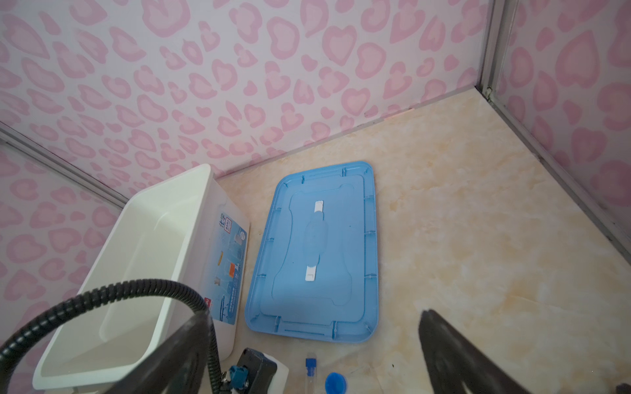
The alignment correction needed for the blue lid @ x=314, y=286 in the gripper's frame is 0.2 inches right and 8.8 inches down.
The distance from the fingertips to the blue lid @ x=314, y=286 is 12.4 inches.
